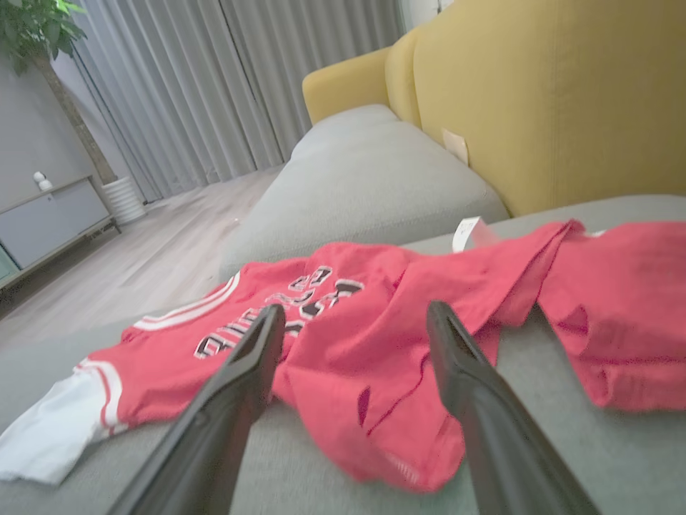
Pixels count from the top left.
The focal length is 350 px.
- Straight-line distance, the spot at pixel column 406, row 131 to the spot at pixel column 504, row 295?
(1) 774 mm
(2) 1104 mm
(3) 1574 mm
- 2
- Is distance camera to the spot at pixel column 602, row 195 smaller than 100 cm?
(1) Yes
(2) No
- 1
